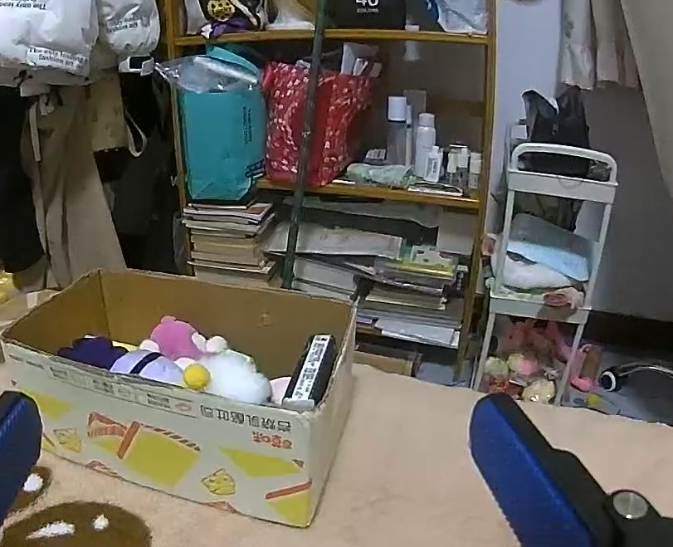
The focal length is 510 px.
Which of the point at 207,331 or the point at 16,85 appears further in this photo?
the point at 16,85

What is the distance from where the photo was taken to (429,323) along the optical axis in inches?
45.34

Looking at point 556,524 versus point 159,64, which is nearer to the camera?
point 556,524

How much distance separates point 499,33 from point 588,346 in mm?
810

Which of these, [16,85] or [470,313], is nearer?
[16,85]

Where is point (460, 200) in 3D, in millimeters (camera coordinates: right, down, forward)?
(250, -142, 1000)

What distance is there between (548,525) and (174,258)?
4.179 ft

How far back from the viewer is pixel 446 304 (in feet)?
3.741

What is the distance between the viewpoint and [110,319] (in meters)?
0.455

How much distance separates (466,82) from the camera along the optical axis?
44.99 inches

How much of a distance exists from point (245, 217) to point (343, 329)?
741mm

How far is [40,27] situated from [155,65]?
0.283 m

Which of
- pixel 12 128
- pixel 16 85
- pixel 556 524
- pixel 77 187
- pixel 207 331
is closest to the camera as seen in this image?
pixel 556 524

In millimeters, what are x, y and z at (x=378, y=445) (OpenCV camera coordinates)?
(38, 143, 413)

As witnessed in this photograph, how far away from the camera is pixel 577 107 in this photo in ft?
2.450

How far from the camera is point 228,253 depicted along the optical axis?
1160 mm

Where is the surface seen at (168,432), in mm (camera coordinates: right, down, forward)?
(-106, 105, 308)

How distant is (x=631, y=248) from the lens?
1193mm

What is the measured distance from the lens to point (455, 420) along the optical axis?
443mm

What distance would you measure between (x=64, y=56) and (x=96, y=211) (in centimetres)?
42.5

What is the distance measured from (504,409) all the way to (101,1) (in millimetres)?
1041

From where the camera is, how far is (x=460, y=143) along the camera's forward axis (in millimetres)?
1175

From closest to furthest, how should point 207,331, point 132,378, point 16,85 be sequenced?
1. point 132,378
2. point 207,331
3. point 16,85
